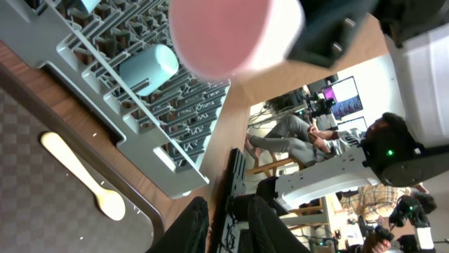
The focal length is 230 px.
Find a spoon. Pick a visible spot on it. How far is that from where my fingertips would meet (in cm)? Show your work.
Where the fingertips would meet: pixel (224, 207), depth ≈ 9.5 cm
Spoon: pixel (109, 199), depth ≈ 33.6 cm
Ahead = object depth - fingertip depth = 33.6 - 9.5 = 24.1 cm
Right of the fingertips ≈ -17.2 cm
Down from the fingertips ≈ 7.5 cm
Straight-line distance = √(ahead² + right² + down²) = √(24.1² + (-17.2)² + 7.5²) = 30.5 cm
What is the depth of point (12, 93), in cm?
28.1
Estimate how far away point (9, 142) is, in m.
0.26
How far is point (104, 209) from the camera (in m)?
0.33
